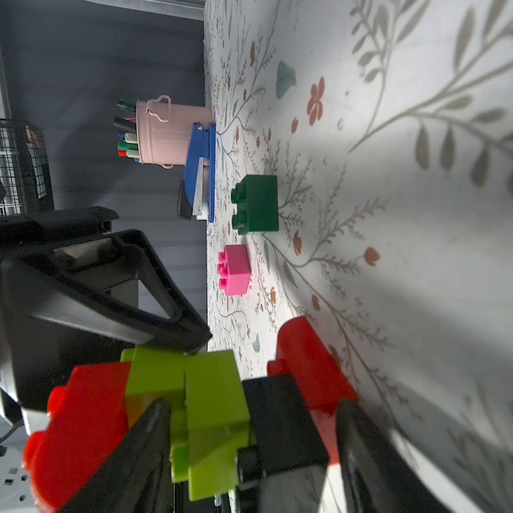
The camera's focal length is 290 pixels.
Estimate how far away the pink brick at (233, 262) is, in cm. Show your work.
Physical size ≈ 4.2 cm
Edges: (232, 245), (235, 295)
Size in pixels = √((235 − 232)² + (295 − 245)²) = 50 px
Distance = focal length × physical size ÷ size in pixels = 290 × 4.2 ÷ 50 = 24.4 cm
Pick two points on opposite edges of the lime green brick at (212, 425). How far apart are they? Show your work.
Physical size ≈ 1.8 cm
Edges: (187, 426), (249, 424)
Size in pixels = √((249 − 187)² + (426 − 424)²) = 62 px
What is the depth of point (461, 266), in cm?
6.0
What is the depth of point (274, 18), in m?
0.165
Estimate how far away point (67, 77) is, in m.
0.546
